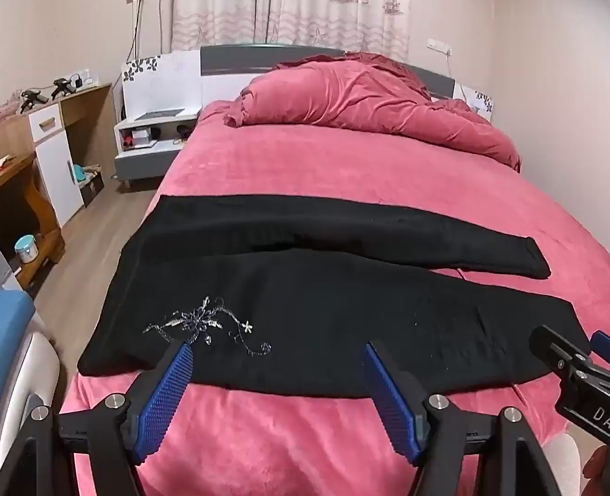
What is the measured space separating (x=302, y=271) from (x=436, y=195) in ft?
1.588

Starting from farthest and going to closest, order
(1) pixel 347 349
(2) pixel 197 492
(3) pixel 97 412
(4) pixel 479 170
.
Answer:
(4) pixel 479 170 > (1) pixel 347 349 > (2) pixel 197 492 > (3) pixel 97 412

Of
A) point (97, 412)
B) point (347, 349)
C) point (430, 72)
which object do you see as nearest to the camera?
point (97, 412)

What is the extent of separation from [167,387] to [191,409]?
0.665 feet

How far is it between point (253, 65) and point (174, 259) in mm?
1649

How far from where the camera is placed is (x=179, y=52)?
1373 mm

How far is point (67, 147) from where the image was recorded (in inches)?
41.52

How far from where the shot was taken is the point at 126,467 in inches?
1.61

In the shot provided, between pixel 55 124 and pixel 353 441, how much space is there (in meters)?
1.705

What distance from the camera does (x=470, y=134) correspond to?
3.920 ft

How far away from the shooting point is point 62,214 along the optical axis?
1.082 meters

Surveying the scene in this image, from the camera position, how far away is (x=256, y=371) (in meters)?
0.271

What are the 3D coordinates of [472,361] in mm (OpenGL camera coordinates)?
(221, -141, -297)

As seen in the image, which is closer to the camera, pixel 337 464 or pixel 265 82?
pixel 337 464

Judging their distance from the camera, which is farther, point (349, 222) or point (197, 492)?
point (349, 222)

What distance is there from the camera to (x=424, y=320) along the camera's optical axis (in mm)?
345

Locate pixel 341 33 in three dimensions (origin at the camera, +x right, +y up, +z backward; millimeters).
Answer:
(292, 1470, -1523)

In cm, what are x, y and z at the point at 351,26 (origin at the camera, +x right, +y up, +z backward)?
(36.3, 152.8, -149.7)

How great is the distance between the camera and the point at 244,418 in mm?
236

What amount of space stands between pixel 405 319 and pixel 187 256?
12.67 inches

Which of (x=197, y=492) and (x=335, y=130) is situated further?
(x=335, y=130)

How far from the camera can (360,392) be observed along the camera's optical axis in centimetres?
26.9

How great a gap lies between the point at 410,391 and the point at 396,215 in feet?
1.568
